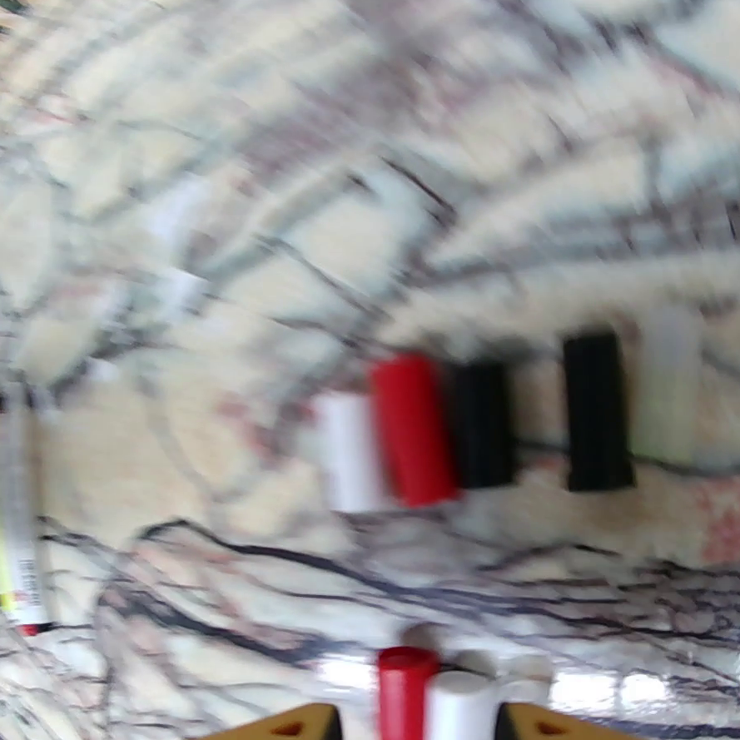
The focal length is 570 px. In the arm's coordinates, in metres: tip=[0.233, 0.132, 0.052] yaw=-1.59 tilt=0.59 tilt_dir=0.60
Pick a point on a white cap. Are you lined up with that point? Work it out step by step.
White cap: at (459, 717)
Where the gripper would land: (512, 589)
Gap right in the image ≈ -0.009 m
Gap up in the image ≈ -0.035 m
Image right, in the arm's axes = (cos(yaw), sin(yaw)) = (cos(-1.59), sin(-1.59)) = (-0.019, -1.000)
Image up, in the arm's axes = (-sin(yaw), cos(yaw)) = (1.000, -0.019)
Move = gap right · image right + gap up · image up = -0.009 · (-0.019, -1.000) + (-0.035) · (1.000, -0.019) = (-0.035, 0.010) m
New position = tip + move = (0.233, 0.132) + (-0.035, 0.010) = (0.198, 0.142) m
Distance to move = √((-0.035)² + 0.010²) = 0.036 m
Lined up (within 0.02 m)? 0.036 ≥ 0.02, so no
